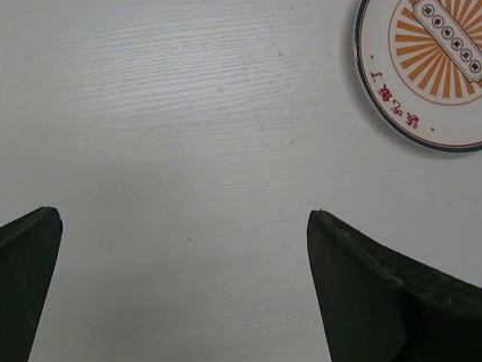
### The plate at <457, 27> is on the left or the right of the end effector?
right

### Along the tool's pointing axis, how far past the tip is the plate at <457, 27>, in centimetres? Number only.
25.4

